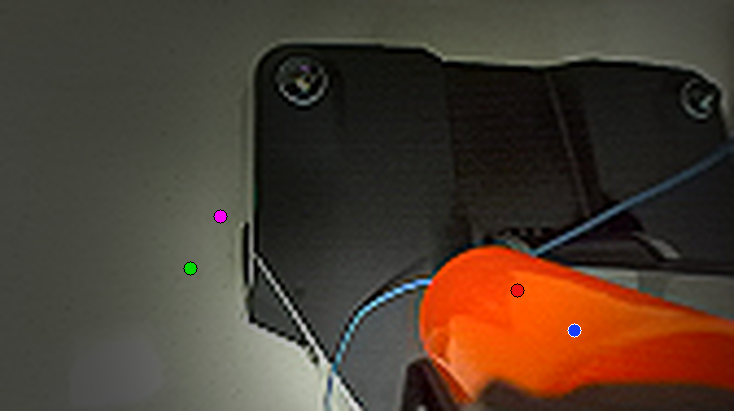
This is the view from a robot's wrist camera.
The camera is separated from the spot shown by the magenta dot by 27.0 inches.
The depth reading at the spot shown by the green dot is 26.3 inches.
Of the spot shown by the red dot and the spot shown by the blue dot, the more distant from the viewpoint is the spot shown by the red dot.
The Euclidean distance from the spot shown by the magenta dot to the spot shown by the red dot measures 23.8 inches.
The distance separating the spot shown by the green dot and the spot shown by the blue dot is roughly 25.7 inches.
